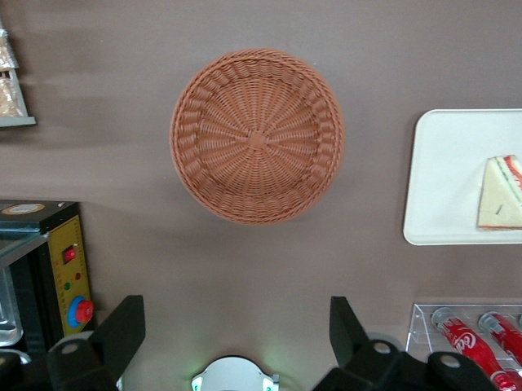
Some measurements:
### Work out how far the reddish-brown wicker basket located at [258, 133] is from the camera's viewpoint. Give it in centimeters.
56.7 cm

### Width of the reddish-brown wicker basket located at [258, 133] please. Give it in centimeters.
28.6 cm

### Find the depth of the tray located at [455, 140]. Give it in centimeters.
58.6 cm

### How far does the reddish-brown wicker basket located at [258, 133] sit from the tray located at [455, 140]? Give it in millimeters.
368 mm

